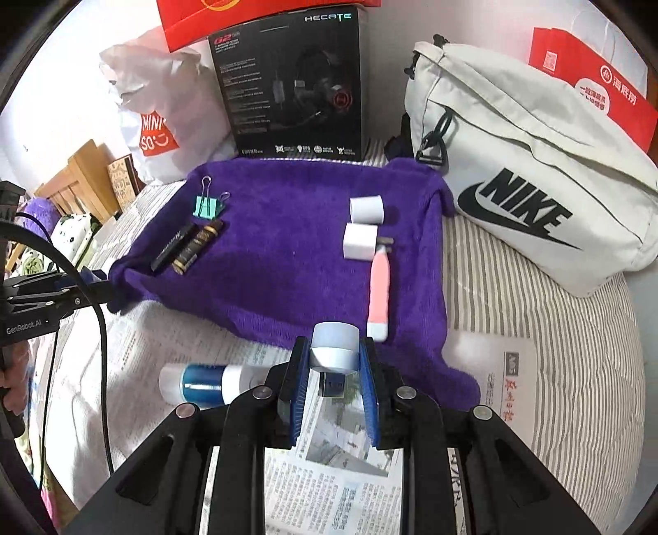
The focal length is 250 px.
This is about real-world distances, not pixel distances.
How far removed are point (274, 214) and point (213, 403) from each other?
0.213 m

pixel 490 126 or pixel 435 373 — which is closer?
pixel 435 373

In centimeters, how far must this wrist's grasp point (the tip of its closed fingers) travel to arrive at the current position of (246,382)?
7.8

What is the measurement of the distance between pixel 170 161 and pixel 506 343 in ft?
1.664

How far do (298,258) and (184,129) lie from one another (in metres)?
0.280

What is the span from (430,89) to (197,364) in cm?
32.6

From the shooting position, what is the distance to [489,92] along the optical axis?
158 mm

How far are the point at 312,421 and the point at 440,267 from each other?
155mm

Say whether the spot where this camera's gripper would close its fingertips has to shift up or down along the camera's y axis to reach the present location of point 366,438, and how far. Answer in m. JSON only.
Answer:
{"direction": "down", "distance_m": 0.077}

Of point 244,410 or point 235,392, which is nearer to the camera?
point 244,410

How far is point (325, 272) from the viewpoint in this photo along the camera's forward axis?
0.758 feet

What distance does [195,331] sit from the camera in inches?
8.31

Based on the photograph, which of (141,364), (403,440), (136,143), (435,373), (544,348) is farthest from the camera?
(136,143)

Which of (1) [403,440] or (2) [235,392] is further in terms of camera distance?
(2) [235,392]

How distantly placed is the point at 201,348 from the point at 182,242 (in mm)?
140

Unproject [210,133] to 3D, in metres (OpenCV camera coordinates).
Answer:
(-0.200, -0.235, 0.322)

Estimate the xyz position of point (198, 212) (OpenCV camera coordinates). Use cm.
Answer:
(-17.9, -8.9, 29.1)

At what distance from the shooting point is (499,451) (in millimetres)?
47

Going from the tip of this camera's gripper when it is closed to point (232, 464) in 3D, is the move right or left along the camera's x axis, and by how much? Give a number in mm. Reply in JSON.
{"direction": "left", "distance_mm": 25}

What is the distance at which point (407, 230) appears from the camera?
252mm

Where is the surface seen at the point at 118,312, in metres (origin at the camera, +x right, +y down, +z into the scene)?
(-0.269, 0.040, 0.227)

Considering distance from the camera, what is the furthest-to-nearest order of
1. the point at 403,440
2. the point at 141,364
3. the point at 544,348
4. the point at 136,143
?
the point at 136,143 > the point at 141,364 > the point at 544,348 > the point at 403,440

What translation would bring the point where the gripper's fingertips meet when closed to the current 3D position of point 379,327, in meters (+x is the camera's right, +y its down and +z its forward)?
(0.033, -0.001, 0.057)

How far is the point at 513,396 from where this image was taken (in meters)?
0.149

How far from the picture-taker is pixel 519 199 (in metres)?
0.184

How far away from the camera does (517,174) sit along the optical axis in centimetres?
17.2

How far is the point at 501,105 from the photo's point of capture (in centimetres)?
16.2
